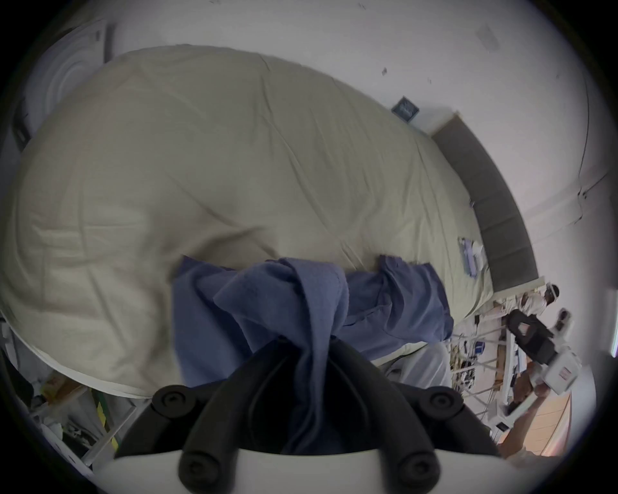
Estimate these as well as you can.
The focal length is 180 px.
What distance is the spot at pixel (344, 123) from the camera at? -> 395 mm.
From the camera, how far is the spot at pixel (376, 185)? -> 356 mm.
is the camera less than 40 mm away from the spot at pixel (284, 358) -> Nope.
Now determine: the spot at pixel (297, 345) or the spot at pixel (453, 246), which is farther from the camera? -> The spot at pixel (453, 246).
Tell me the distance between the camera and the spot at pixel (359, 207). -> 306 mm.
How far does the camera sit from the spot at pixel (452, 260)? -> 449 mm.
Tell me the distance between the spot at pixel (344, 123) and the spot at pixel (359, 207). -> 266 mm.
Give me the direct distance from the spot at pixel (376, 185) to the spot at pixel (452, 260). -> 353 mm.
